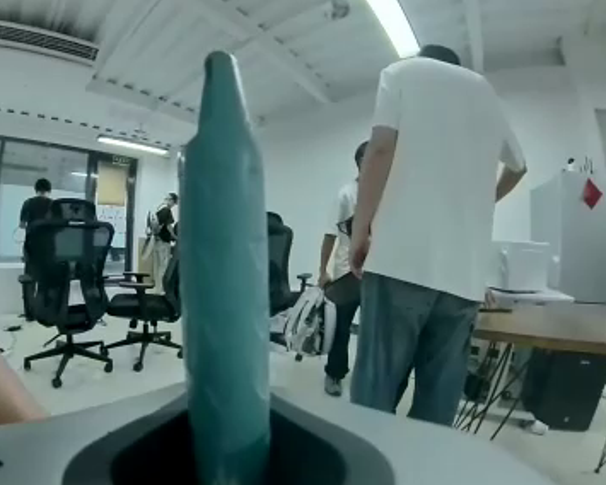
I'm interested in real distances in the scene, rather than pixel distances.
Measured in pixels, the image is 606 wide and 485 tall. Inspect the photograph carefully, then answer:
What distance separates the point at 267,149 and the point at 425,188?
122.39 inches

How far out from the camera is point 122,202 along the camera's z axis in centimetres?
389.5

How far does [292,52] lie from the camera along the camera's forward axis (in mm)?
2286

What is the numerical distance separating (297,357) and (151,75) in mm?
3305

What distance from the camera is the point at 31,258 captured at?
36.91 inches

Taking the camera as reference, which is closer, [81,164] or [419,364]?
[419,364]

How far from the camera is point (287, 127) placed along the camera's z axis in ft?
10.888

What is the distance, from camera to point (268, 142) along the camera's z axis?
346.4cm

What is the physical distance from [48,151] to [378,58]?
481.6 centimetres

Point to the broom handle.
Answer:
(227, 284)

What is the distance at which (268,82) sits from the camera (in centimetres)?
276.8

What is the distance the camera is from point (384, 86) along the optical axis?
0.765m

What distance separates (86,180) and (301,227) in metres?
3.729

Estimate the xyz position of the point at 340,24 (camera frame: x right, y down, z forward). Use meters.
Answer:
(0.422, -1.881, 1.939)

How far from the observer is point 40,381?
903mm

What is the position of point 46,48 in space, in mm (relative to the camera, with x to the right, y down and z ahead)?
(-1911, -1651, 1132)

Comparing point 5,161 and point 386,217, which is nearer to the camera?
point 386,217

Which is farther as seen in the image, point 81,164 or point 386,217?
point 81,164
